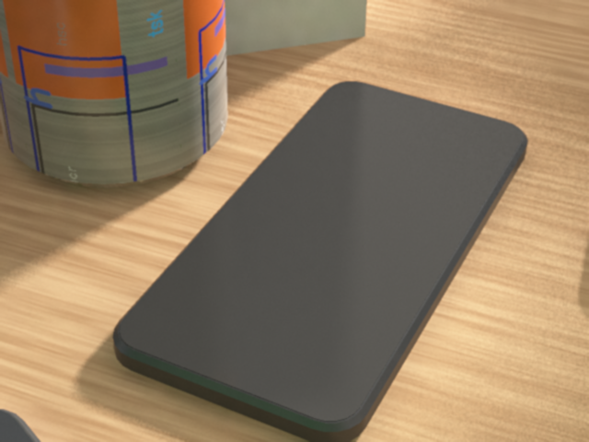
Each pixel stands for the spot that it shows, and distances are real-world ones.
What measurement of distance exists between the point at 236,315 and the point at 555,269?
97mm

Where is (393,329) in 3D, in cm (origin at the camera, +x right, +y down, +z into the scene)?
(2.6, 2.9, 30.3)

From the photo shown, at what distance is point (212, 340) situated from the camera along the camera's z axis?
0.980ft

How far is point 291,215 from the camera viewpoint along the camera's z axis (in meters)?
0.34

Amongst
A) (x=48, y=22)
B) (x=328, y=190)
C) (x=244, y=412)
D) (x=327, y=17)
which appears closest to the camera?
(x=244, y=412)

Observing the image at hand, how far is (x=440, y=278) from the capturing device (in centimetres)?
31.9

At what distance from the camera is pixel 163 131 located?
13.74 inches

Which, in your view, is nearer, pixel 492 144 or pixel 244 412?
pixel 244 412

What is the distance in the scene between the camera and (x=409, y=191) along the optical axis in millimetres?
350

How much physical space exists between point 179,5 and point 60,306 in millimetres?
92

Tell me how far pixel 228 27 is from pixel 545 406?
0.642ft

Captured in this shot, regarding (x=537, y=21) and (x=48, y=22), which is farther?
(x=537, y=21)

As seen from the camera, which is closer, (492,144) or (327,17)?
(492,144)

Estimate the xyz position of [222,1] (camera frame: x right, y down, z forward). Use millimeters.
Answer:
(-22, -68, 351)

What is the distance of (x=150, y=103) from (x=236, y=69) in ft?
0.28

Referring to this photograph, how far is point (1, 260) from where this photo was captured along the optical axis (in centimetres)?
33.5

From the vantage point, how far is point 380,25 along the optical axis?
44.8cm

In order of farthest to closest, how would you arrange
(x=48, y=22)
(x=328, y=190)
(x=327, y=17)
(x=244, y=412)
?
(x=327, y=17)
(x=328, y=190)
(x=48, y=22)
(x=244, y=412)

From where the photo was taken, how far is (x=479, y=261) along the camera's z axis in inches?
13.29

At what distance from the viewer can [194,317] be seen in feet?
1.00

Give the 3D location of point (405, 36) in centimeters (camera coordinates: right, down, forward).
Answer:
(4.3, -7.1, 44.1)

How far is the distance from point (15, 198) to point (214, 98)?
0.230 feet

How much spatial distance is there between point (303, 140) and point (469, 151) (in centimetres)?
5.4
